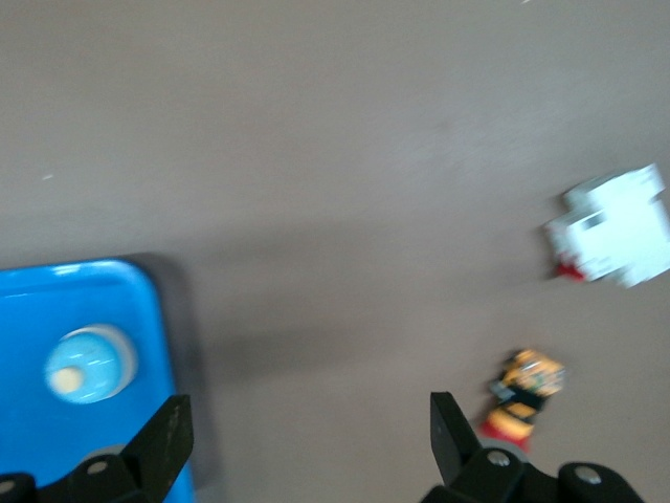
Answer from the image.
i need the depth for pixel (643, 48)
301 millimetres
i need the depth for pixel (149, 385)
354 millimetres
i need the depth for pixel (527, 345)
335 millimetres
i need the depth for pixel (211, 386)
353 millimetres
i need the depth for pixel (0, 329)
352 millimetres
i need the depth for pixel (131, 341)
349 millimetres
